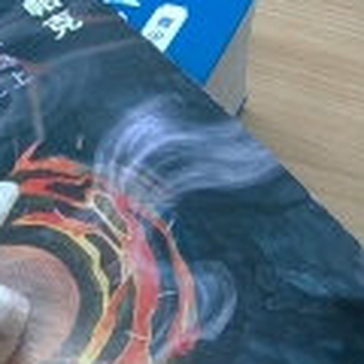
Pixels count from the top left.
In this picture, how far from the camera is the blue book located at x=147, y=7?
16.0 cm
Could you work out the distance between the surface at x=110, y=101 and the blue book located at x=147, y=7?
3.9 cm
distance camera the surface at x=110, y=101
13.1 cm
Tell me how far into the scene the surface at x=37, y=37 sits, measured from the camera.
14.2 cm
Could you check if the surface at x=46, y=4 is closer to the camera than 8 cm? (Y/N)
N
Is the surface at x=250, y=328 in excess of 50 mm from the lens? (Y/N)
Y
